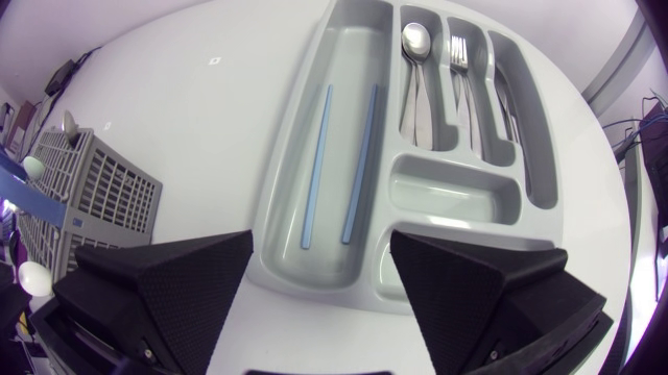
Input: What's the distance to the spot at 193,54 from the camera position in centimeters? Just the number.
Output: 31.8
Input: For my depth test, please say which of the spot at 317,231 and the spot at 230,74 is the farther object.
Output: spot at 230,74
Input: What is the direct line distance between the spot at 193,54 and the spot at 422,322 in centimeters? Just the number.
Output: 44.0
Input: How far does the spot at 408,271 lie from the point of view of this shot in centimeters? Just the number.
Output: 8.5
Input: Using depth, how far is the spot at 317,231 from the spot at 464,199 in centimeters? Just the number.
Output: 13.7
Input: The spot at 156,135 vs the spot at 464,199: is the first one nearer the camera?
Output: No
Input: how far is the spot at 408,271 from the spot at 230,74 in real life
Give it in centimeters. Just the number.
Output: 31.1
